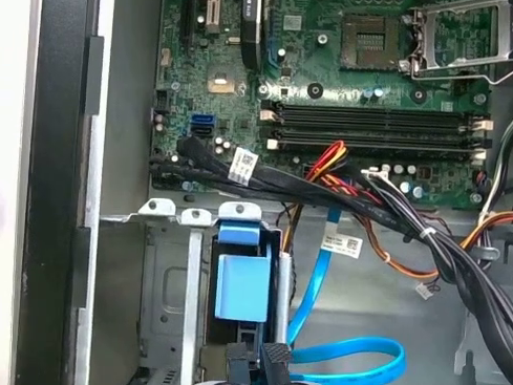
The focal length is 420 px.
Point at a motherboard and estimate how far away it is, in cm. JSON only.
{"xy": [357, 63], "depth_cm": 30.5}
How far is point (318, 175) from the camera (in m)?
0.246
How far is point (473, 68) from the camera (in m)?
0.288
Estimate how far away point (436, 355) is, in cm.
31.2
